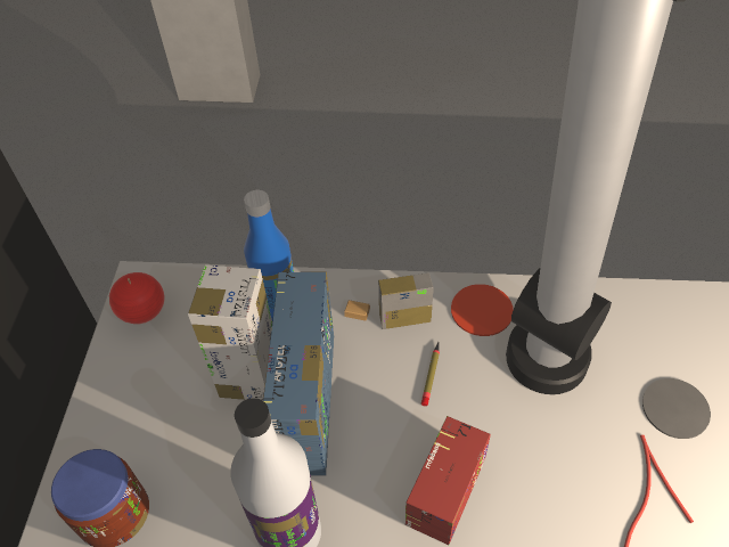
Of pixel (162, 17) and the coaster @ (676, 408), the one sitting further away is pixel (162, 17).
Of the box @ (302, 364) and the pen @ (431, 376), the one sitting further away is the pen.
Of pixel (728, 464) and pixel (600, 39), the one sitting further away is pixel (728, 464).
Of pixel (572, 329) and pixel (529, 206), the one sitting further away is pixel (529, 206).
